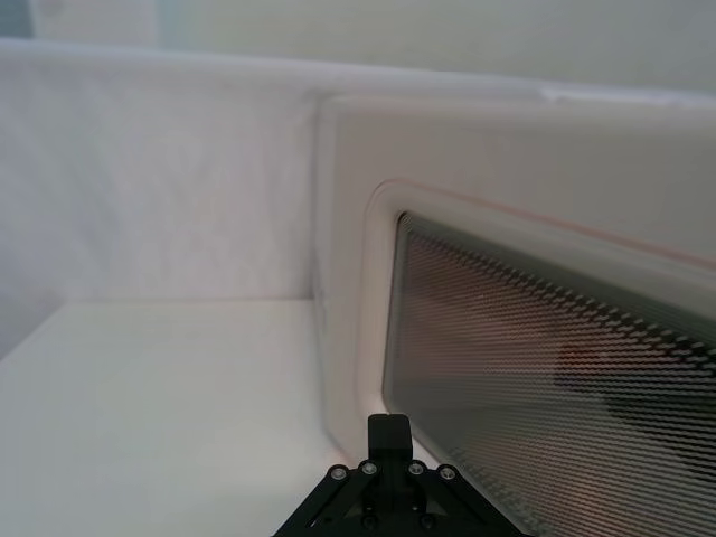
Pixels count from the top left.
In this image, is point (473, 220) over 30 centimetres away from the camera? True or false? Answer: False
Tell me the distance from the viewpoint to point (197, 319). Round it. Answer: The depth is 53 centimetres.
How far away from the viewer does point (27, 77) sit? Round it. Answer: Looks like 45 centimetres.
